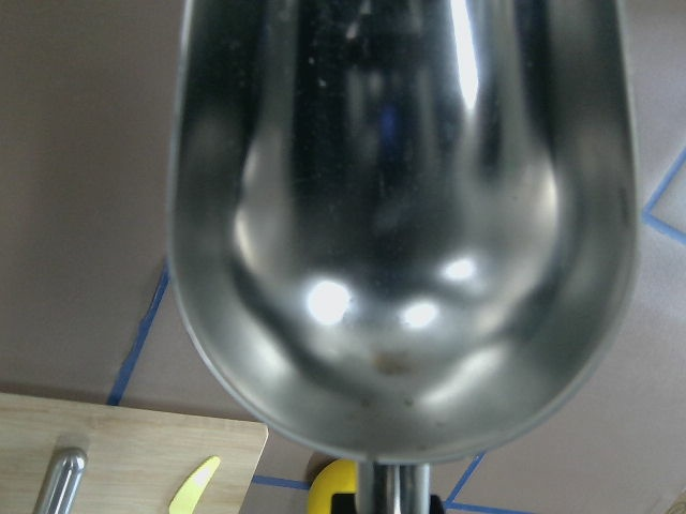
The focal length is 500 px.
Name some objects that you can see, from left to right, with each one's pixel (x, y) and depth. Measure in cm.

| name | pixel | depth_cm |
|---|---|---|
| silver metal handle | [64, 472] | 39.4 |
| wooden cutting board | [138, 460] | 43.1 |
| yellow-green plastic knife | [185, 499] | 45.7 |
| yellow ball | [339, 475] | 49.1 |
| silver metal handle | [382, 488] | 12.1 |

